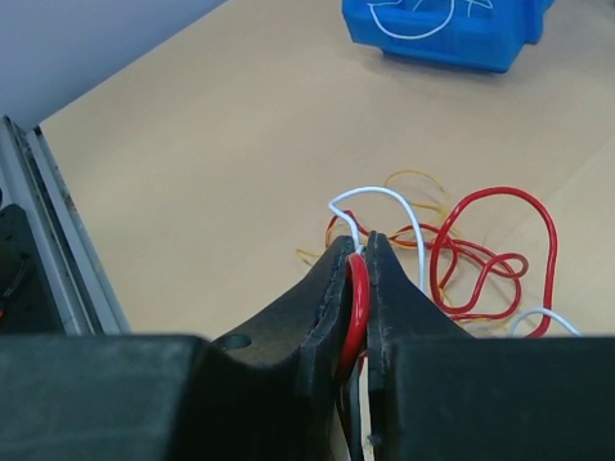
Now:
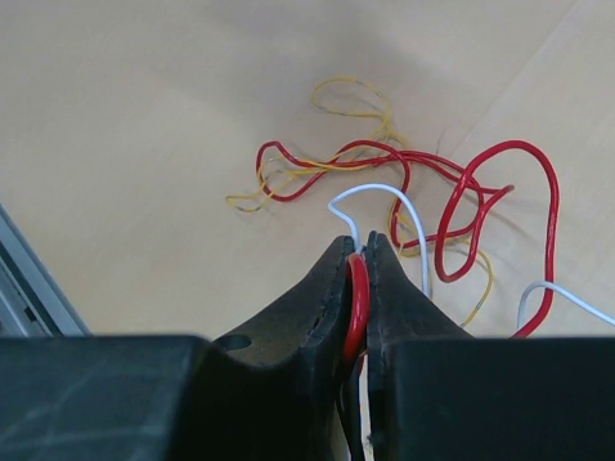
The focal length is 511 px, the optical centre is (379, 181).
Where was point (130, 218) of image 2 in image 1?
[205, 273]
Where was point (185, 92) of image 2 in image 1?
[271, 174]
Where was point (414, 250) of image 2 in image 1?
hidden
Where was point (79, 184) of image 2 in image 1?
[166, 240]
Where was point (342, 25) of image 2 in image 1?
[412, 134]
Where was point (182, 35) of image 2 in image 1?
[275, 130]
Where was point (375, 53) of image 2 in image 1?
[437, 159]
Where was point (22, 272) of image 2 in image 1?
[102, 309]
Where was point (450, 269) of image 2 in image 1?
hidden
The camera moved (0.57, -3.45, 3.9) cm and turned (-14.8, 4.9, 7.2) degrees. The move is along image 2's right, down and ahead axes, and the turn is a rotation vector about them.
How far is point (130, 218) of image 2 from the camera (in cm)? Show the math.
Match in image 1: (205, 273)
Lens distortion: small
Without the rotation = (205, 273) rotated by (14.8, -4.9, -7.2) degrees = (163, 165)
Disparity in y = 165 - 218 = -53 px
Pixels from centre = 165 - 181 = -16 px
Depth = (focal length * move down - pixels from centre * move ahead) / disparity = (511 * (-3.45) - (-16) * 3.9) / (-53) = (-1762.95 - (-62.4)) / (-53) = -1700.55 / (-53) = 32.1 cm
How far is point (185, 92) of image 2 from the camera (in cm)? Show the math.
Match in image 1: (271, 174)
Lens distortion: small
Without the rotation = (271, 174) rotated by (14.8, -4.9, -7.2) degrees = (211, 55)
Disparity in y = 55 - 92 = -37 px
Pixels from centre = 55 - 181 = -126 px
Depth = (focal length * move down - pixels from centre * move ahead) / disparity = (511 * (-3.45) - (-126) * 3.9) / (-37) = (-1762.95 - (-491.4)) / (-37) = -1271.55 / (-37) = 34.4 cm
